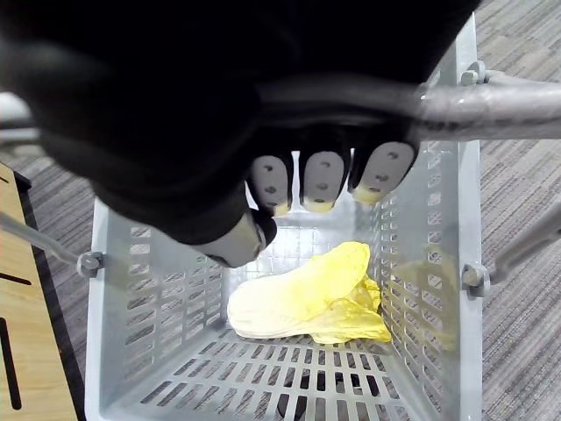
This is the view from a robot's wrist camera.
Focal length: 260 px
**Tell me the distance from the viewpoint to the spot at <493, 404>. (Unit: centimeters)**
56.6 cm

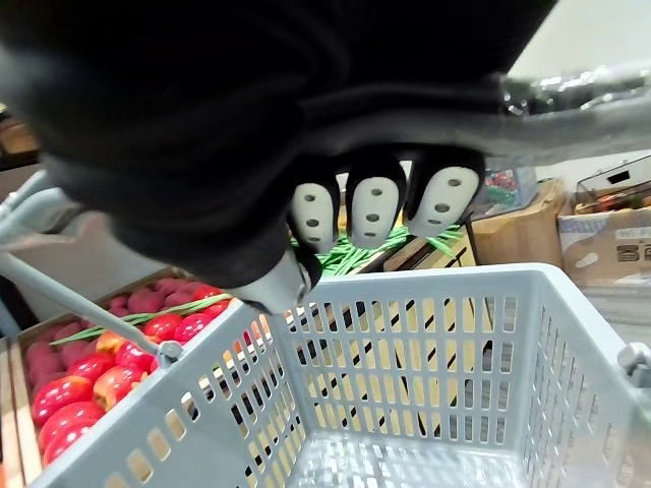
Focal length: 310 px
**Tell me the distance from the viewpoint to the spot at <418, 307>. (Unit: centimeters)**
28.2 cm

